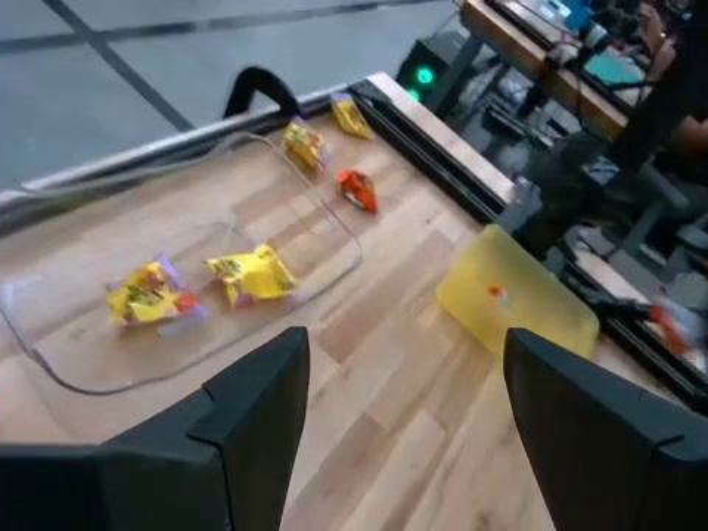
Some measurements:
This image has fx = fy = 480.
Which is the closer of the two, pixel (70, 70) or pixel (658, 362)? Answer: pixel (658, 362)
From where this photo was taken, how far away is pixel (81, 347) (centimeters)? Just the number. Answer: 37.6
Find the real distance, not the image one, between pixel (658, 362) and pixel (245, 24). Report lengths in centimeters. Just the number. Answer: 262.1
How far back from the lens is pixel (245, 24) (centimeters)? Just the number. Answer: 261.1
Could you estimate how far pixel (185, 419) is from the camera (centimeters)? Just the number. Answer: 6.5
